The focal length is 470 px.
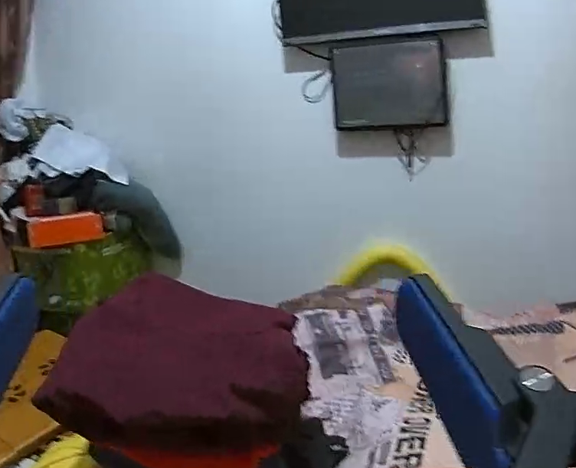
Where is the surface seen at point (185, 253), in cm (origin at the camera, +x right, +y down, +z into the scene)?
(-43.0, 8.9, 196.9)

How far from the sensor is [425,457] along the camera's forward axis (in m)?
0.555

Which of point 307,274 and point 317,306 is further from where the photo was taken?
point 307,274

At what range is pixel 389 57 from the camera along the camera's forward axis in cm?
145.3

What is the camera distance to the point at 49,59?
1986mm

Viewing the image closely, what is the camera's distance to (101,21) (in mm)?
1850

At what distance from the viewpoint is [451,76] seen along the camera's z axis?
1475 millimetres

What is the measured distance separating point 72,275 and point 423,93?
4.576 ft

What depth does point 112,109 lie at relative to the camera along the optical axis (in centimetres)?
192.7

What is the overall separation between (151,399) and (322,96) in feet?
4.544

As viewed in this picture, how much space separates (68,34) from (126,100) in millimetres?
507

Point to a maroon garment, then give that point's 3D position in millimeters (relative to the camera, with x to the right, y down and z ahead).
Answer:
(181, 367), at (-110, 148, 491)

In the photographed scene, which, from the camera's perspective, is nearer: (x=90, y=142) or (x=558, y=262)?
(x=558, y=262)

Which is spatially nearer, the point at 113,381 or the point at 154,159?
the point at 113,381

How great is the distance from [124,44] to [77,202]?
0.748 meters

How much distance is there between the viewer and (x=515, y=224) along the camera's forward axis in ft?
5.000

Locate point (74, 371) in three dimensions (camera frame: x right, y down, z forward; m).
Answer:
(-0.225, 0.158, 0.464)

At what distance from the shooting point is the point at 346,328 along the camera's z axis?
921 mm
